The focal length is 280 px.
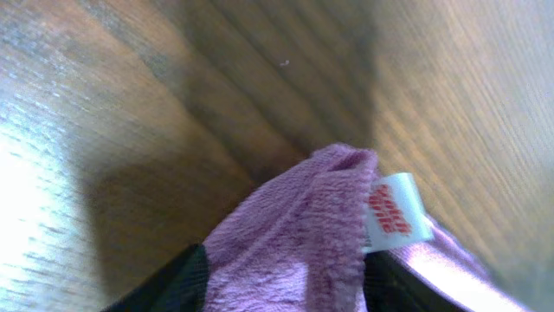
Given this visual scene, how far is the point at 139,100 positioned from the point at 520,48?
24.1 cm

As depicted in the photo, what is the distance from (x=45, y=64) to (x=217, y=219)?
0.069m

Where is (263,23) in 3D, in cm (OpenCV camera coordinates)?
(-0.6, -4.7, 10.0)

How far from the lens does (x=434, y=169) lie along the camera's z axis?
16.7 centimetres

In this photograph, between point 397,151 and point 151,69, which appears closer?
point 151,69

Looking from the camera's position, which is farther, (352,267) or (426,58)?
(426,58)

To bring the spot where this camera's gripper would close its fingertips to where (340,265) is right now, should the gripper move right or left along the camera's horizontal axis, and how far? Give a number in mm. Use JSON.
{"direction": "right", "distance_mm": 20}

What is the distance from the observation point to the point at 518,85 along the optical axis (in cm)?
20.0

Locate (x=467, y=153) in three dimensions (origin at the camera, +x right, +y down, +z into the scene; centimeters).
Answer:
(12.4, -0.2, 18.3)

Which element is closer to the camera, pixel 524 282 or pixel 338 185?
pixel 338 185

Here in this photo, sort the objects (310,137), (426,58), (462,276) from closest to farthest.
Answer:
1. (310,137)
2. (426,58)
3. (462,276)

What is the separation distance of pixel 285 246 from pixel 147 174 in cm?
5.3

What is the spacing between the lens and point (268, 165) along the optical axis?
112mm

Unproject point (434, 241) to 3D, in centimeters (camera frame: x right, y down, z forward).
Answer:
(9.9, 5.4, 17.7)

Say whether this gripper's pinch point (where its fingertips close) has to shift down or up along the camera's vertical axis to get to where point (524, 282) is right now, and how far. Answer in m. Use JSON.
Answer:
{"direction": "down", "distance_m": 0.093}

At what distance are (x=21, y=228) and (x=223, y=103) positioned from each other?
6.8 cm

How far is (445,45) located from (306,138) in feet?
0.329

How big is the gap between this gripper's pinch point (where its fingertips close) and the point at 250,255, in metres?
0.010

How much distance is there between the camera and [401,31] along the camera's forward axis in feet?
0.438

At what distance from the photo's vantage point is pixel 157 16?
0.275ft

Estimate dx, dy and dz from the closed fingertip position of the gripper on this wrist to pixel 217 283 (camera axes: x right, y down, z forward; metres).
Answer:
(-0.021, 0.011, 0.004)

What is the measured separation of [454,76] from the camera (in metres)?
0.160

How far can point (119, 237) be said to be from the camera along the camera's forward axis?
0.090 metres

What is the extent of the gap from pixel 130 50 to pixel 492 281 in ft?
1.022

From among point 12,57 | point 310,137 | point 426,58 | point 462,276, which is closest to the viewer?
point 12,57

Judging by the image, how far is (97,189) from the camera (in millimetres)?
85

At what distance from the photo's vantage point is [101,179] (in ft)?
0.278
